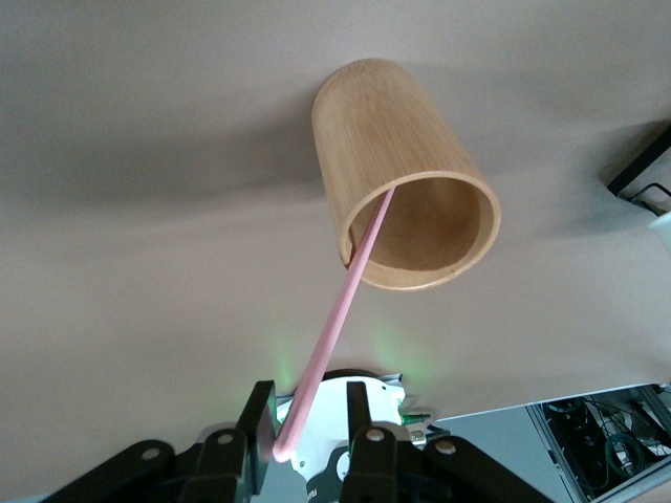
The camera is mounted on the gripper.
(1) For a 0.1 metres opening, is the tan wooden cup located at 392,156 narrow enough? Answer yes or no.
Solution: Yes
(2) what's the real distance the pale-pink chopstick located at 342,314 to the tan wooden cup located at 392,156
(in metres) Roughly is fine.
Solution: 0.07 metres
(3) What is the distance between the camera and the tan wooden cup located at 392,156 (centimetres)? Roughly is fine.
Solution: 18 centimetres
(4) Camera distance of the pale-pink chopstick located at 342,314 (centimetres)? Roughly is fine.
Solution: 18 centimetres
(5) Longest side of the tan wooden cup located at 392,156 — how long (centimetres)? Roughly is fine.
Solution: 14 centimetres
